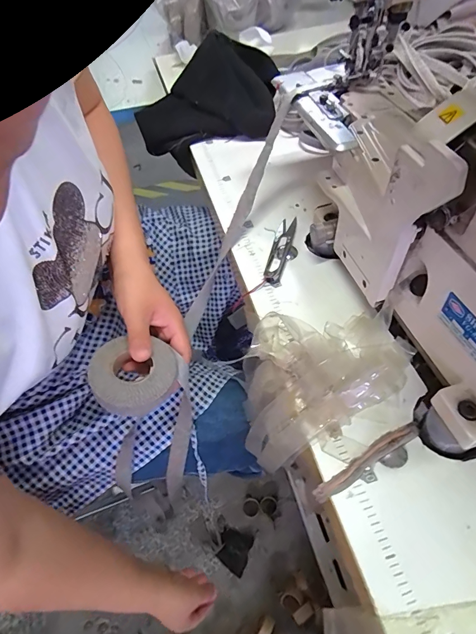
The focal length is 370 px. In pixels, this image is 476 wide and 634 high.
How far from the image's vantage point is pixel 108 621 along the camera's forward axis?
808 millimetres

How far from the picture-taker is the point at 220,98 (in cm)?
54.6

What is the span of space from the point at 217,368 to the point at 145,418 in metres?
0.110

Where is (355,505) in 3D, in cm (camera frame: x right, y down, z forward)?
(8.4, 13.5, 26.3)

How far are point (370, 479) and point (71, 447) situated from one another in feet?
1.111

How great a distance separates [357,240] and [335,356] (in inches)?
4.22

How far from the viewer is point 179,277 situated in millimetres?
564

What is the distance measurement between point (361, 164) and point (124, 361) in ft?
0.973

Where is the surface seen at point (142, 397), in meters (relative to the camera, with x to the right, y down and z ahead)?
(-0.090, 0.077, 0.349)

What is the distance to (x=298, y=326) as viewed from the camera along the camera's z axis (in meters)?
0.310

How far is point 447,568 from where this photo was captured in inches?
9.38

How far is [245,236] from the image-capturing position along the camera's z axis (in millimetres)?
431

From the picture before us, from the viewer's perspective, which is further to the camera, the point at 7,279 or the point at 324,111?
the point at 324,111

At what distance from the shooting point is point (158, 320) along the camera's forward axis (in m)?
0.392

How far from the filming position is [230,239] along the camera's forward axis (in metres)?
0.429

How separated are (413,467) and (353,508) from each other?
57 millimetres

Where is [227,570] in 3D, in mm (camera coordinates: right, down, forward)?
(-24, 584, 846)

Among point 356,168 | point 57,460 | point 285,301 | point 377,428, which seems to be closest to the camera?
point 377,428

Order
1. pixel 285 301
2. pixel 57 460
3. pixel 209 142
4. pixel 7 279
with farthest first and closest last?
pixel 209 142 > pixel 57 460 > pixel 285 301 > pixel 7 279

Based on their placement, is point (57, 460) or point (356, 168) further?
point (57, 460)

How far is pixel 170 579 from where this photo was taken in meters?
0.479

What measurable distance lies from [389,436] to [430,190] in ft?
0.586

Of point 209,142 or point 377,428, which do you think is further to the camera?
point 209,142
